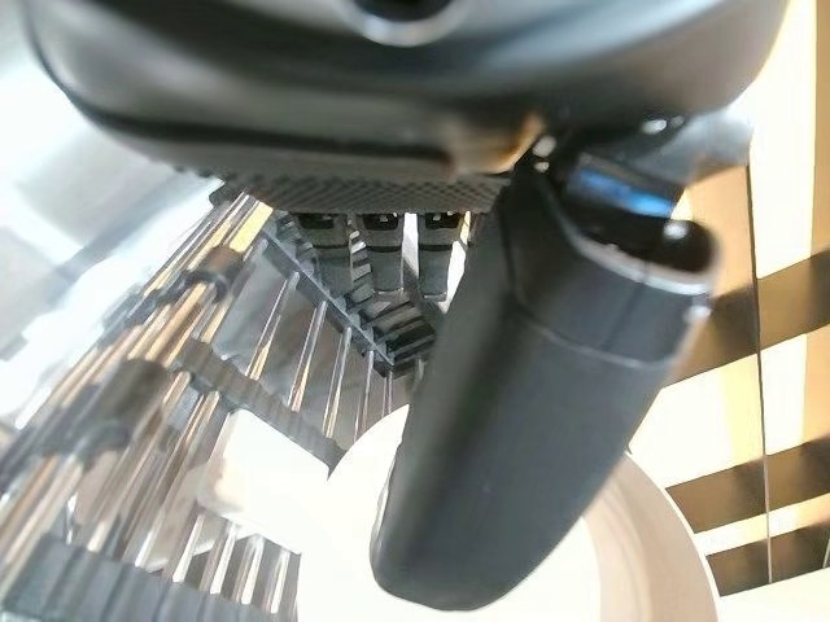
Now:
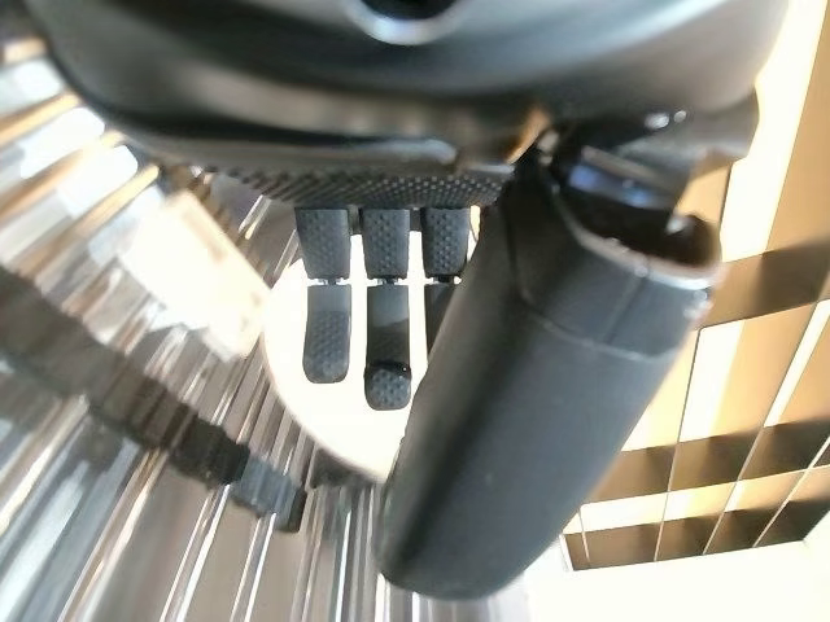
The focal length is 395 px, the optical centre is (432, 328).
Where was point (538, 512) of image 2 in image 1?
on the gripper
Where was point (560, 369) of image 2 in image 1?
on the gripper
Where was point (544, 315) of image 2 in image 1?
on the gripper
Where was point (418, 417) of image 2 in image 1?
on the gripper
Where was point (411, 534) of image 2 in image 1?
on the gripper
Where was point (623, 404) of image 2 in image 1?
on the gripper
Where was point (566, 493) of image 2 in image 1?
on the gripper
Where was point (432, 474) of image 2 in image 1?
on the gripper
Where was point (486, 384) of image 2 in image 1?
on the gripper
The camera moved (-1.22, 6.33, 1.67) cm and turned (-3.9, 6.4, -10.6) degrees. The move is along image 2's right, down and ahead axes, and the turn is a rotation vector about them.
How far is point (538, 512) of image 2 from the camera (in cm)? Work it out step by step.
Match in image 1: it moves with the camera, so can't triangulate
Depth by eye ~ 6.4 cm
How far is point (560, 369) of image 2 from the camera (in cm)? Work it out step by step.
Match in image 1: it moves with the camera, so can't triangulate
Depth by eye ~ 5.2 cm
